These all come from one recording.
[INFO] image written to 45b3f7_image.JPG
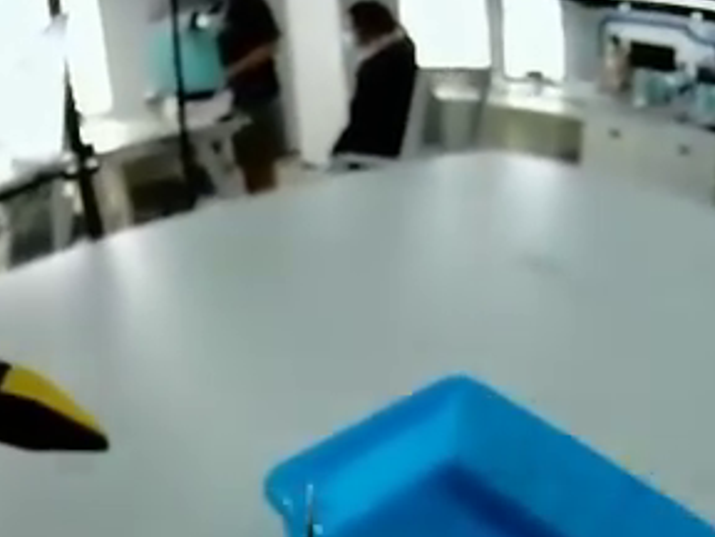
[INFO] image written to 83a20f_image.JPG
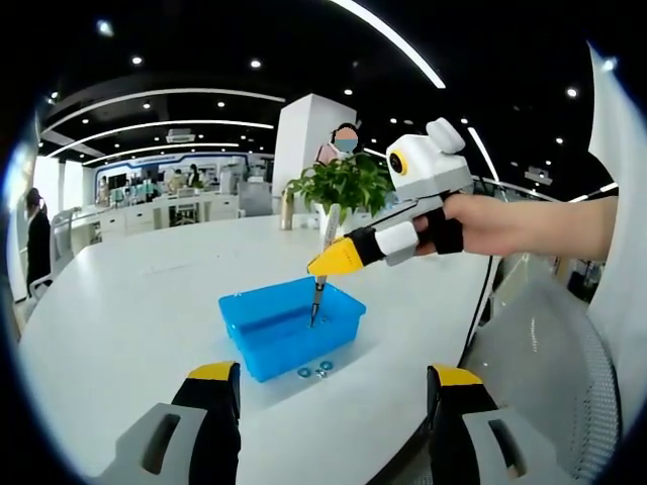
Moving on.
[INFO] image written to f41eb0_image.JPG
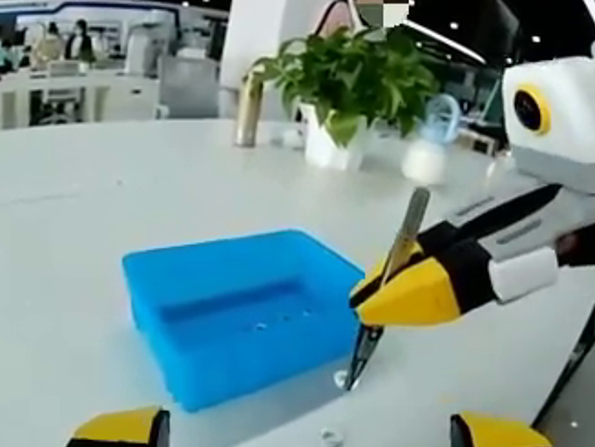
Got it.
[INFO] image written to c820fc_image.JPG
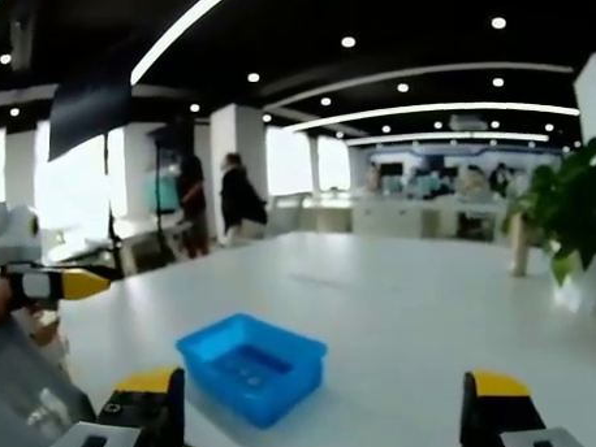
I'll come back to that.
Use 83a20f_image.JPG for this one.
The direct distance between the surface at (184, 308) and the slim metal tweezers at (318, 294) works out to 0.269 m.
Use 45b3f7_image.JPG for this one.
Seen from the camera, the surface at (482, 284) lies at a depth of 0.504 m.
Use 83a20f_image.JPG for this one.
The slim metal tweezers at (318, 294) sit 0.201 m from the camera.
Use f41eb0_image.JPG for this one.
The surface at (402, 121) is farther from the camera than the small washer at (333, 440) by 0.541 m.
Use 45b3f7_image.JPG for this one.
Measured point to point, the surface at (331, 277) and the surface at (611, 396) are 0.292 m apart.
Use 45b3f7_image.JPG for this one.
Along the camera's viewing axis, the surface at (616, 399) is 0.329 m out.
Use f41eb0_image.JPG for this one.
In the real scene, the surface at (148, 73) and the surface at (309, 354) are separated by 3.226 m, point to point.
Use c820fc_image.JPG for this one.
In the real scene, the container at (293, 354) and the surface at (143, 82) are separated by 4.074 m, point to point.
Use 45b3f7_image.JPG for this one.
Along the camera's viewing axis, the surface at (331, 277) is 0.526 m out.
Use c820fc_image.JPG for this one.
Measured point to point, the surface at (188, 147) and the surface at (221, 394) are 2.059 m apart.
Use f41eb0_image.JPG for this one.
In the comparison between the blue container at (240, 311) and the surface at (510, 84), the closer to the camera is the surface at (510, 84).
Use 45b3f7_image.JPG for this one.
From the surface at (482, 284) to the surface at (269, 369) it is 0.235 m.
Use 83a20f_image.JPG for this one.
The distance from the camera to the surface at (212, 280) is 0.406 m.
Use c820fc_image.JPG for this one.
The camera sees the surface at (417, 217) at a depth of 2.569 m.
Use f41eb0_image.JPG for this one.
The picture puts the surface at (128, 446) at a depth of 0.078 m.
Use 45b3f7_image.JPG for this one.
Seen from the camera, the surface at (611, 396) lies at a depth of 0.331 m.
